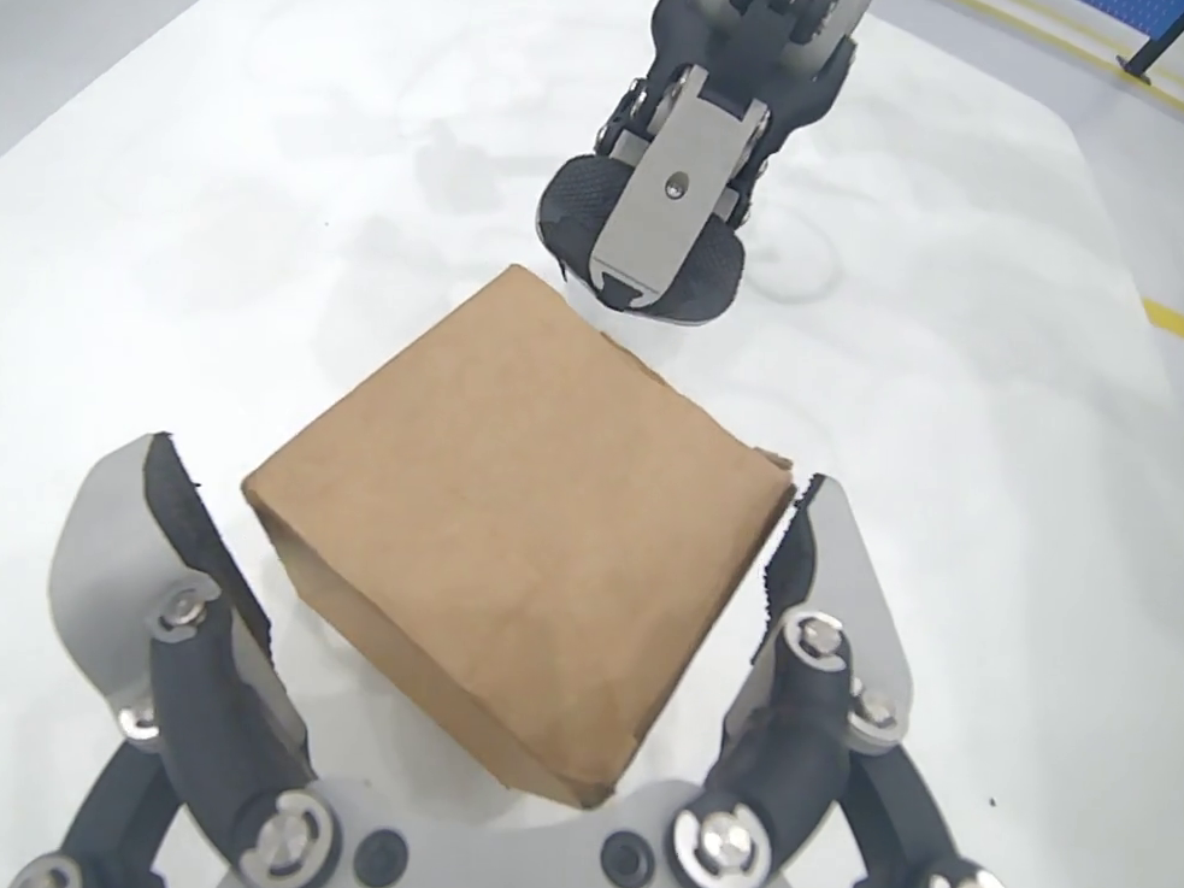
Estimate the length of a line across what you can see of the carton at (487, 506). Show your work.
Real size ≈ 7.8 cm
Edges: (341, 399), (693, 657)
Size in pixels = sqrt((693 - 341)^2 + (657 - 399)^2) = 436 px
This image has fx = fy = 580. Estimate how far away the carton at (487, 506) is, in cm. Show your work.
Distance = focal length * real size / size in pixels = 580 * 7.8 / 436 = 10.4 cm
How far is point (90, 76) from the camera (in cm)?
113.2
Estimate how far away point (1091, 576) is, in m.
0.231
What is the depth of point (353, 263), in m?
0.229
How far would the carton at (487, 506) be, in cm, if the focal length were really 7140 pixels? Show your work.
Distance = focal length * real size / size in pixels = 7140 * 7.8 / 436 = 127.7 cm
